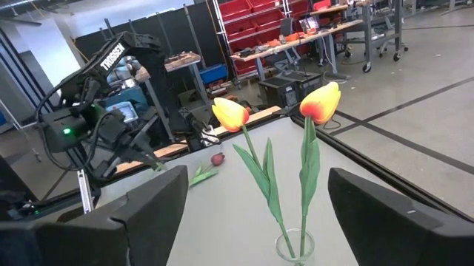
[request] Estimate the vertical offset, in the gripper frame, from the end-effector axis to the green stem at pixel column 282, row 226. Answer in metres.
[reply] 0.156 metres down.
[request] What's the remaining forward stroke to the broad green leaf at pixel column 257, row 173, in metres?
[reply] Approx. 0.157 metres.
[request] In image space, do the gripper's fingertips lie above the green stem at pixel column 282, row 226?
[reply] Yes.
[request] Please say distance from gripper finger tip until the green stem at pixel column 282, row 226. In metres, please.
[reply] Approx. 0.215 metres.
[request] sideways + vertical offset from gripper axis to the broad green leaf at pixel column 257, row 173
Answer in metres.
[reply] 0.012 metres right, 0.089 metres down.
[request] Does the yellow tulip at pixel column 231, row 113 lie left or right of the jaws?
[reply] Left.
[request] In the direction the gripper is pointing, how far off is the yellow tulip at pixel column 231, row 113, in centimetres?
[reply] Approx. 17.9 centimetres.
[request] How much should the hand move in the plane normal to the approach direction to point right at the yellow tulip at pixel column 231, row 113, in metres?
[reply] 0.019 metres left, 0.021 metres down.
